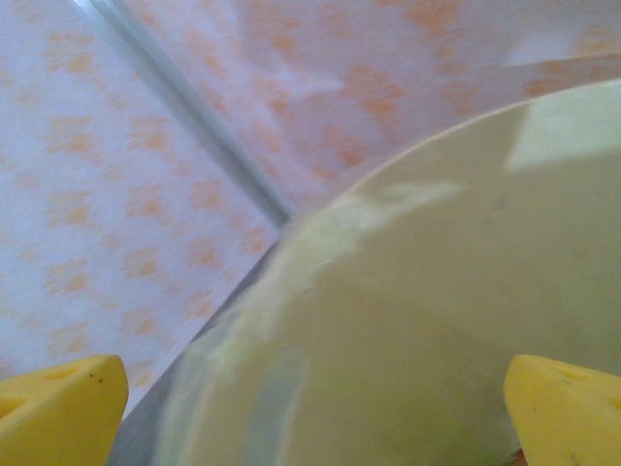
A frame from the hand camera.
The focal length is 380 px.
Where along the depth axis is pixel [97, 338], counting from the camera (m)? Pixel [97, 338] sits about 0.550 meters away.
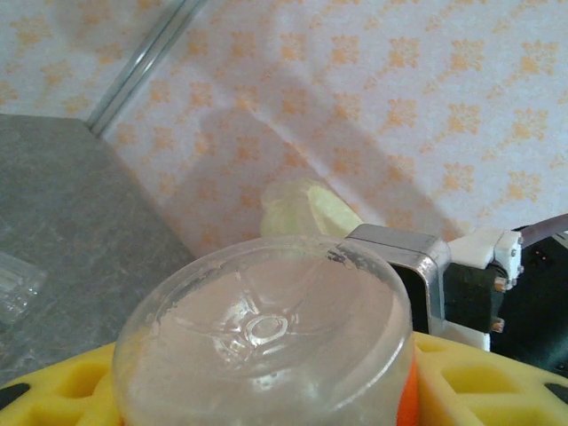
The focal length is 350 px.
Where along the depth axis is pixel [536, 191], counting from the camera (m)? Pixel [536, 191] sits about 0.544 meters away.
